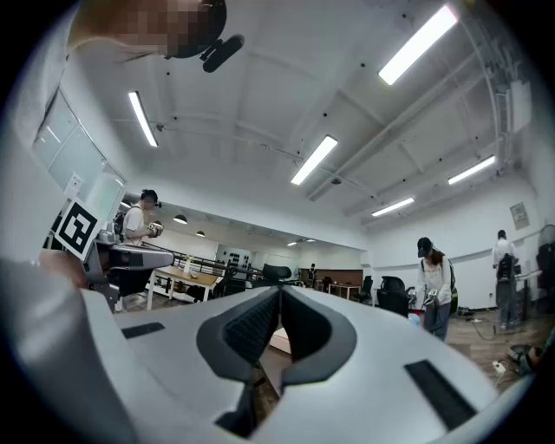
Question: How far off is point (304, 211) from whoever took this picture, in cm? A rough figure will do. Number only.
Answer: 390

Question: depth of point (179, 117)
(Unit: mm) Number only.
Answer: 2037

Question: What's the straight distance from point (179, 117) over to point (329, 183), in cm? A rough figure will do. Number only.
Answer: 405

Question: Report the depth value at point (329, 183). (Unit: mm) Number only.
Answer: 3260

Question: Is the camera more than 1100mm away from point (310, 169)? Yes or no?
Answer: Yes.

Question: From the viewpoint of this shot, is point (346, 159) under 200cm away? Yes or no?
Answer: No.

